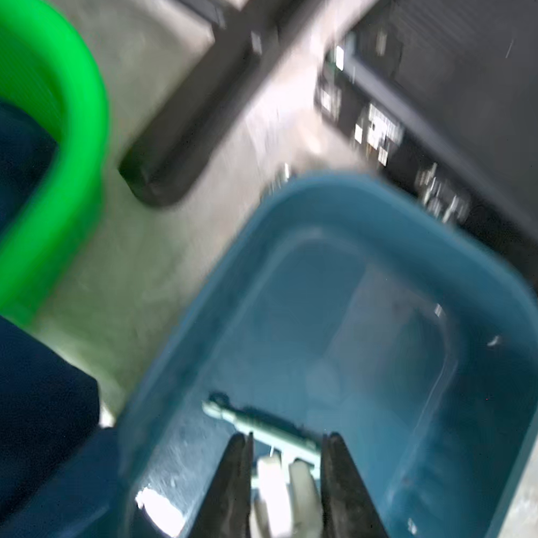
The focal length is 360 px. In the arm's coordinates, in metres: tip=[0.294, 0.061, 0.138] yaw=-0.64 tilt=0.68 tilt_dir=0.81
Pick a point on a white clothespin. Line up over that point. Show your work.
White clothespin: pixel (277, 491)
Where the gripper would land: (283, 453)
Gap right in the image ≈ -0.003 m
Gap up in the image ≈ -0.001 m
Image right, in the arm's axes = (cos(yaw), sin(yaw)) = (cos(-0.64), sin(-0.64)) = (0.802, -0.597)
Image up, in the arm's axes = (-sin(yaw), cos(yaw)) = (0.597, 0.802)
Move = gap right × image right + gap up × image up = -0.003 × (0.802, -0.597) + (-0.001) × (0.597, 0.802) = (-0.003, 0.001) m
Target = tip + move = (0.294, 0.061) + (-0.003, 0.001) = (0.291, 0.062) m
Distance to move = √((-0.003)² + 0.001²) = 0.003 m
Lined up before the move (within 0.02 m)? 0.003 < 0.02, so yes
